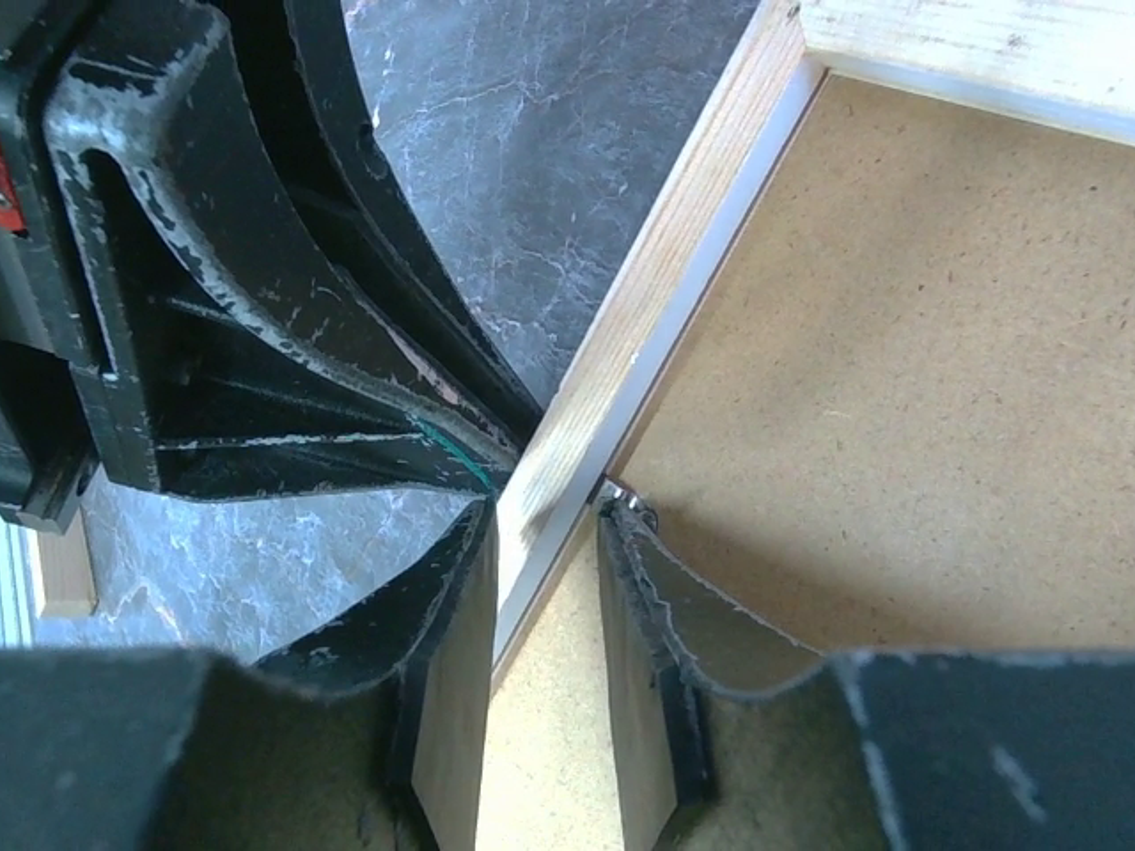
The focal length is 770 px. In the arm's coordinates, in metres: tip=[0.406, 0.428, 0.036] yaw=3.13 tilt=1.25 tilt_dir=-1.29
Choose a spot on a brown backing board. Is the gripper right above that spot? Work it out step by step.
Brown backing board: at (974, 444)
Where the gripper would land: (591, 521)
Error right in the image ≈ 0.074 m
Error up in the image ≈ 0.004 m
Image right, in the arm's axes = (cos(yaw), sin(yaw)) = (cos(3.13), sin(3.13)) = (-1.000, 0.012)
Image up, in the arm's axes = (-sin(yaw), cos(yaw)) = (-0.012, -1.000)
Move = error right × image right + error up × image up = 0.074 × (-1.000, 0.012) + 0.004 × (-0.012, -1.000) = (-0.074, -0.003) m
Goal = tip + move = (0.406, 0.428) + (-0.074, -0.003) = (0.332, 0.425) m
Distance to move = √((-0.074)² + (-0.003)²) = 0.074 m
Lined up (within 0.02 m)? 0.074 ≥ 0.02, so no
